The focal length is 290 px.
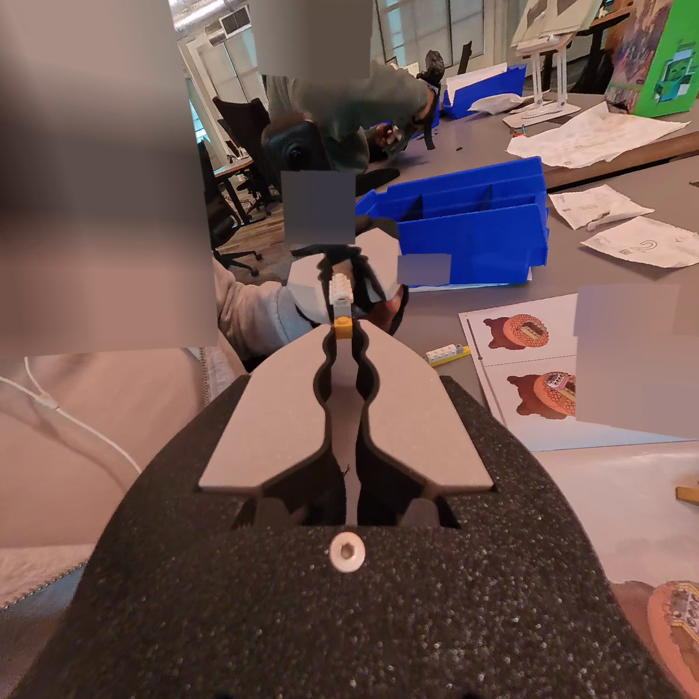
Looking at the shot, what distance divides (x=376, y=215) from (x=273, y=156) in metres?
0.408

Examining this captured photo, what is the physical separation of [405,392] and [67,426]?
24.5cm

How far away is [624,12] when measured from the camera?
2.615 meters

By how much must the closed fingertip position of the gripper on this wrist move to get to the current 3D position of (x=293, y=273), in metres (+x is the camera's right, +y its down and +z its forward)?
(-0.037, -0.042, 0.057)

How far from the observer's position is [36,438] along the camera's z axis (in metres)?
0.190

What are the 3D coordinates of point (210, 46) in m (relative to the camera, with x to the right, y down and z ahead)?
(-2.347, -5.107, 4.942)

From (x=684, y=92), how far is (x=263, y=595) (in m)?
0.975

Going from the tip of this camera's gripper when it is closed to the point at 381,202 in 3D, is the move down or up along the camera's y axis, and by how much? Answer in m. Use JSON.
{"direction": "up", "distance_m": 0.278}

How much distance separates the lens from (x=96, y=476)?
0.205 m

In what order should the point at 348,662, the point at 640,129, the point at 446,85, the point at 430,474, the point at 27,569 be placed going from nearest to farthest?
1. the point at 348,662
2. the point at 430,474
3. the point at 27,569
4. the point at 640,129
5. the point at 446,85

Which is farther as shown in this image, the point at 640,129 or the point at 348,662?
the point at 640,129

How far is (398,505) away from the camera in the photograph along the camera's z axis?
72 mm

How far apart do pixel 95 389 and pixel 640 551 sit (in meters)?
0.383

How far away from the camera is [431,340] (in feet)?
1.193

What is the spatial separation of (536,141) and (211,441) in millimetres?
820

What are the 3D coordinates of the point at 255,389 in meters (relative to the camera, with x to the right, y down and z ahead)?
(-0.029, 0.012, 0.089)

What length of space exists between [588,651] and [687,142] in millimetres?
820

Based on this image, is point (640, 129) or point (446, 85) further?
point (446, 85)

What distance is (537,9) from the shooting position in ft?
2.645

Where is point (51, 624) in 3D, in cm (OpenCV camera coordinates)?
(-19.0, 17.6, 18.7)

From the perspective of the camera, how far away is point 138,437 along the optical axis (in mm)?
232

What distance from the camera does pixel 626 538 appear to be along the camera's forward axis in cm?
18.3

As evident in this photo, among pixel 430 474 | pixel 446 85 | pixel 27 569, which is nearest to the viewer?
pixel 430 474

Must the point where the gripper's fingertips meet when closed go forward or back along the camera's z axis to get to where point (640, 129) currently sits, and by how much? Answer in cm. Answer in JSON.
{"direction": "forward", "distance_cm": 40.0}

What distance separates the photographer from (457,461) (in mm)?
68

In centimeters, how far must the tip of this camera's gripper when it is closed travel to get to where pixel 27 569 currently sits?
22.5

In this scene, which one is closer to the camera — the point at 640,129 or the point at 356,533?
the point at 356,533
